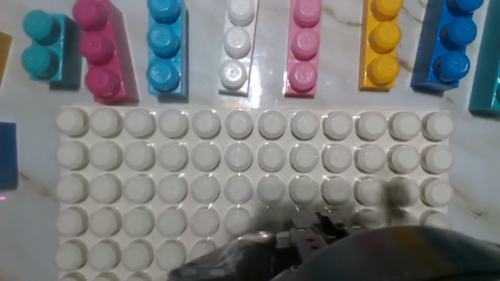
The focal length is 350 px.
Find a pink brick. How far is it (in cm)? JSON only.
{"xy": [110, 78], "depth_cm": 31.8}
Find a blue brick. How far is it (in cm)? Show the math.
Position in the image: (448, 28)
Endpoints: (420, 39), (465, 48)
Apparent span = √((465 - 420)² + (48 - 39)²) = 46 px
Actual span ≈ 4.6 cm
Depth = focal length · actual span / apparent span = 350 · 4.6 / 46 = 35.0 cm
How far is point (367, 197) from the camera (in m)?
0.340
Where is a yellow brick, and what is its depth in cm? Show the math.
Position in the image: (380, 33)
Endpoints: (361, 44), (396, 45)
Apparent span = √((396 - 361)² + (45 - 44)²) = 35 px
Actual span ≈ 3.6 cm
Depth = focal length · actual span / apparent span = 350 · 3.6 / 35 = 36.0 cm
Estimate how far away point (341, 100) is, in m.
0.374
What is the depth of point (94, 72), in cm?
31.7
